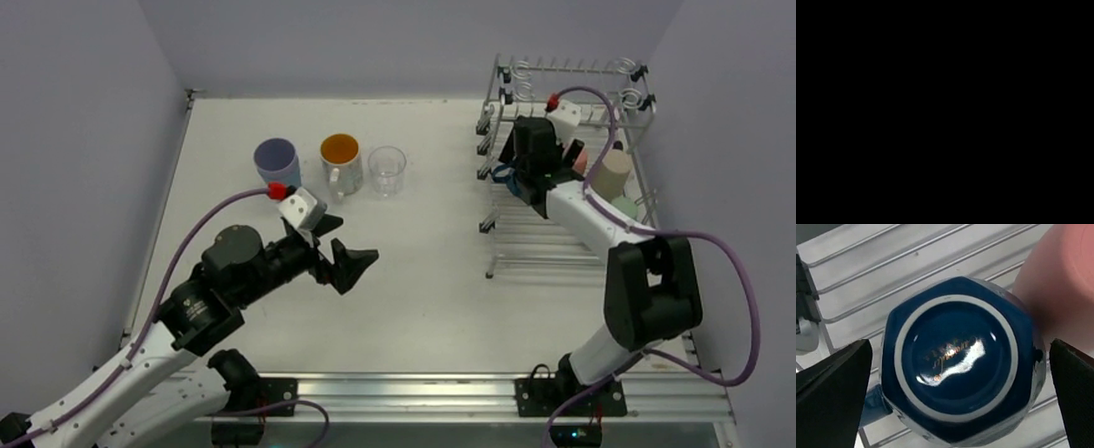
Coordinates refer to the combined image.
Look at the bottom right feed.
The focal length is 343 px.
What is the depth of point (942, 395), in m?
0.123
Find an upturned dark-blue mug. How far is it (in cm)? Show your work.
Pixel: (955, 359)
Edges: (944, 443), (978, 280)
Apparent size = sqrt((978 - 944)^2 + (443 - 280)^2) = 167 px
Real size ≈ 6.3 cm
Depth = focal length * real size / apparent size = 343 * 6.3 / 167 = 12.9 cm
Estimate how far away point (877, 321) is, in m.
0.294
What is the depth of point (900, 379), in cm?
12.5
